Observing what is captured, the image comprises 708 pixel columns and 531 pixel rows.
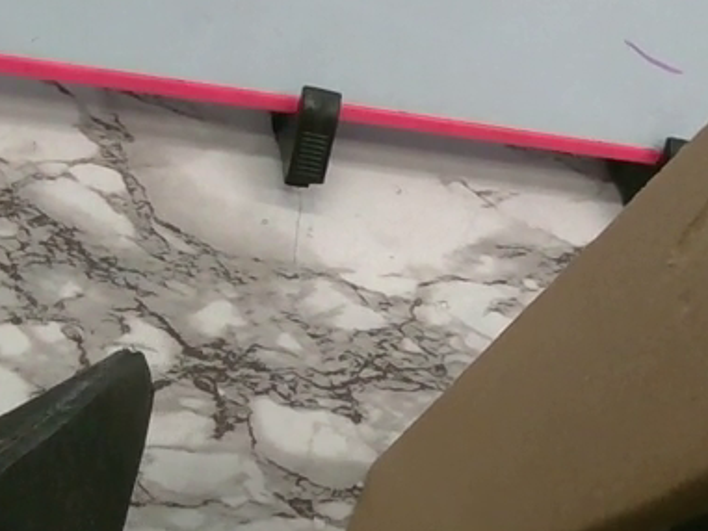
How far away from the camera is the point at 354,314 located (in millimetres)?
266

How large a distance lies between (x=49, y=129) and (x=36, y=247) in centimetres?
4.7

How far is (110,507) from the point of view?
131mm

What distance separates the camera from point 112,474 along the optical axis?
13.2 centimetres

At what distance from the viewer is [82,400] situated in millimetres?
119

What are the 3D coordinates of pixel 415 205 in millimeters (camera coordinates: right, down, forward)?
(23, -23, 302)

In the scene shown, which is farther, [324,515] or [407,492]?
[324,515]

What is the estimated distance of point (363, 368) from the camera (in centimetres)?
25.6

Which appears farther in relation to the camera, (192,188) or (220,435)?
(192,188)

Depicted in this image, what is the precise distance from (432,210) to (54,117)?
13.5cm

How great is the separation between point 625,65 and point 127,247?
195 mm

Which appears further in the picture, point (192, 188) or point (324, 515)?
point (192, 188)

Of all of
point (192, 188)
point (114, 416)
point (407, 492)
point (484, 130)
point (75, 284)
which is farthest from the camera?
point (484, 130)

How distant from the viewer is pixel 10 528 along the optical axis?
96 millimetres

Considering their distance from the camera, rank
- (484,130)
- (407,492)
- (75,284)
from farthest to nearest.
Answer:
(484,130) > (75,284) > (407,492)

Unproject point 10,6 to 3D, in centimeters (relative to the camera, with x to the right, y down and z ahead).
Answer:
(-10.1, -7.7, 24.2)

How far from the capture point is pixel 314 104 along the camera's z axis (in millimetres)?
262

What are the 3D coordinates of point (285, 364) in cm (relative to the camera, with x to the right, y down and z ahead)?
(-2.1, 3.1, 24.9)

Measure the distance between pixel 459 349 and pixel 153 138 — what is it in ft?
0.418

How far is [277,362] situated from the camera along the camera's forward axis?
0.248 metres

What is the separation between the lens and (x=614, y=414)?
0.112 meters

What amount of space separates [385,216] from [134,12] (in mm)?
108

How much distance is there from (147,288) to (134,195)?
3.5cm
